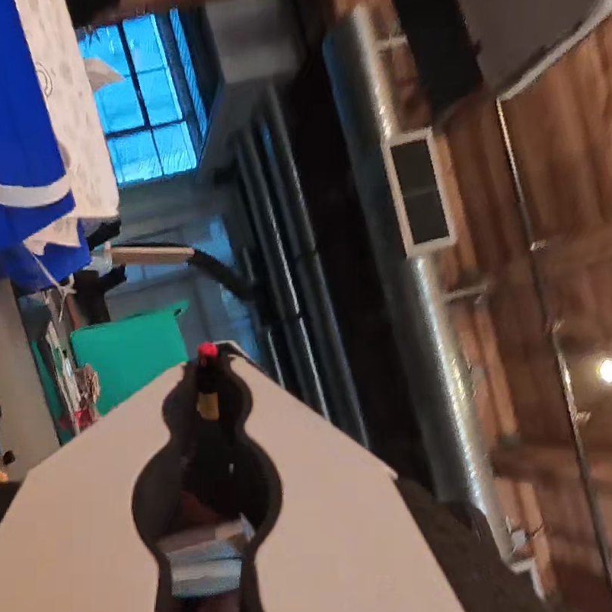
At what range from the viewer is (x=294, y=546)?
0.08 m

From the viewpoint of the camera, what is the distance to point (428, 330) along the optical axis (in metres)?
3.99

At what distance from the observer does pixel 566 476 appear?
367.5 cm

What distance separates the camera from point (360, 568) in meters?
0.08

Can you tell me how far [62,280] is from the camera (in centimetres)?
65.3

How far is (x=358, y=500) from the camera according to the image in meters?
0.09

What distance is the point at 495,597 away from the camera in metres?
0.07

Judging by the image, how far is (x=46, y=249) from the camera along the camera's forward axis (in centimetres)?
65.3
